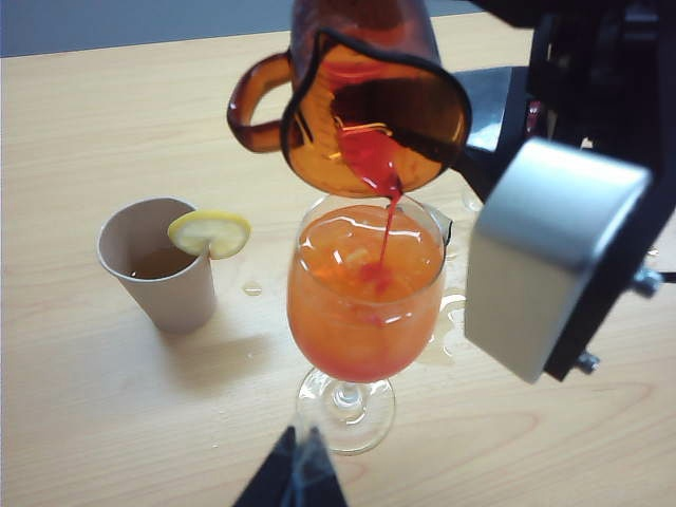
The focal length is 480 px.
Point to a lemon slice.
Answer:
(209,231)

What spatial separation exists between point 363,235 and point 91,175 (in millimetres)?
391

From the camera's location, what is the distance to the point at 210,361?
0.379 meters

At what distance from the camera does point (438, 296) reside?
0.216m

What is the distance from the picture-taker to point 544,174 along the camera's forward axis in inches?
3.32

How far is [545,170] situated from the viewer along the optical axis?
0.277 feet

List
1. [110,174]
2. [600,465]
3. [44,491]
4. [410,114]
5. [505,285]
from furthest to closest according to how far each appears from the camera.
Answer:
[110,174], [600,465], [44,491], [410,114], [505,285]

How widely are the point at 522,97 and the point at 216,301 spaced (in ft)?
0.988

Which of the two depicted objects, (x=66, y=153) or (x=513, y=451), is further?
(x=66, y=153)

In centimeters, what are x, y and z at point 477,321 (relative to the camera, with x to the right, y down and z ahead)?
(3.3, 1.7, 12.3)

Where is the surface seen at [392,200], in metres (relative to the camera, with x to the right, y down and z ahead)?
(0.017, -0.020, 0.177)

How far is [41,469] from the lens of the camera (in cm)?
32.6

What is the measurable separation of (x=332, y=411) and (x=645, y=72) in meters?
0.306

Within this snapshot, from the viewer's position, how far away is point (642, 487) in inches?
13.37

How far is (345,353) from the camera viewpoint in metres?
0.212

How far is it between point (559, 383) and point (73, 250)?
0.433 metres

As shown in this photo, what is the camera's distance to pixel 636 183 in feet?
0.262

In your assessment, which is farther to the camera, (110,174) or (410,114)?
(110,174)
